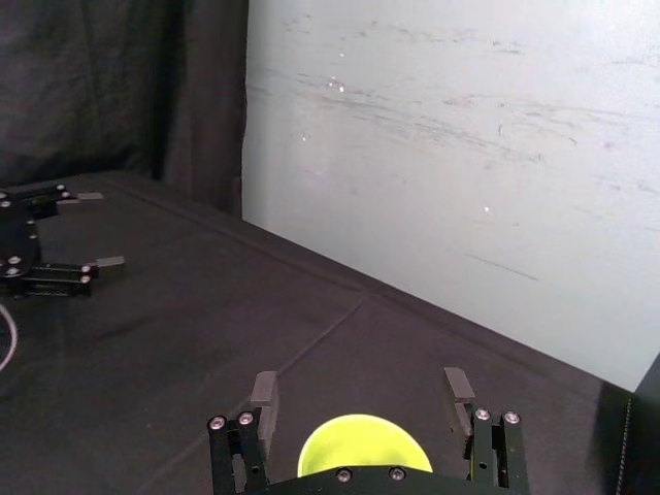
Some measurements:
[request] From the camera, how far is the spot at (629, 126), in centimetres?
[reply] approximately 51.5 cm
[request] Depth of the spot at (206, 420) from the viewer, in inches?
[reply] approximately 12.3 in
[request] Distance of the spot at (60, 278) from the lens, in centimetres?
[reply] approximately 28.4 cm
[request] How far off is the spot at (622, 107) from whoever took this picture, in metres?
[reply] approximately 0.513 m
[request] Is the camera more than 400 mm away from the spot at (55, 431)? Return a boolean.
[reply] false
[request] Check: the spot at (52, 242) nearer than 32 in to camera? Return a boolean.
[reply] true
